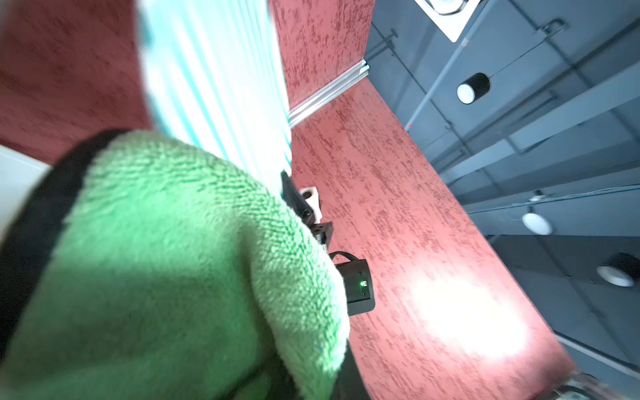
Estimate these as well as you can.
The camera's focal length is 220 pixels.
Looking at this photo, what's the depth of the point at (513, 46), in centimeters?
Roughly 207.6cm.
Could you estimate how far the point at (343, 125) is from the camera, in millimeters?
743mm from the camera.
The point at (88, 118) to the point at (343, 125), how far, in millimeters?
Around 606mm, point to point.
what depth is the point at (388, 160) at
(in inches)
Approximately 28.3in.
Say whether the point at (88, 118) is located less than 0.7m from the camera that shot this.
Yep
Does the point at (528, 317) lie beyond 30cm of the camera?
Yep
